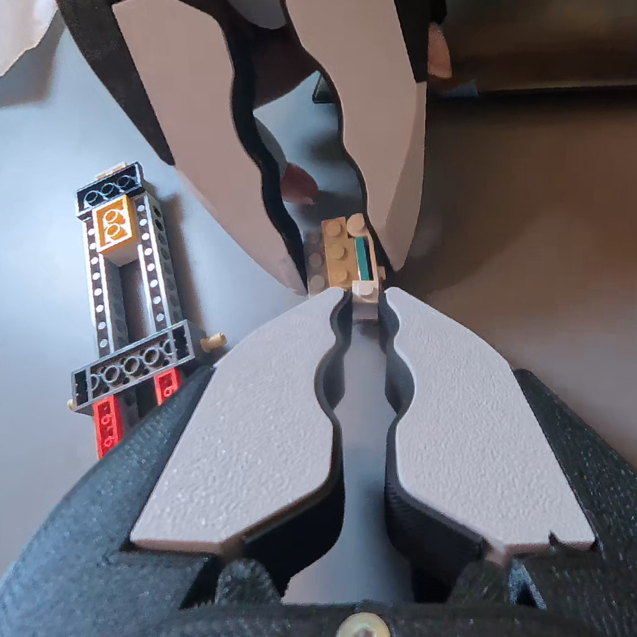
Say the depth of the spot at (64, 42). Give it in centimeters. 30.7 cm.
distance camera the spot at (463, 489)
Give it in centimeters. 6.9 cm.
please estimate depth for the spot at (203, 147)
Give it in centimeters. 13.8 cm.
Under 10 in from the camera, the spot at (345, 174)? Yes.
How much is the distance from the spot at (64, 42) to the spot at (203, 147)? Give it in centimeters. 23.9 cm.
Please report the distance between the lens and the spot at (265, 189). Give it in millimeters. 142 mm.
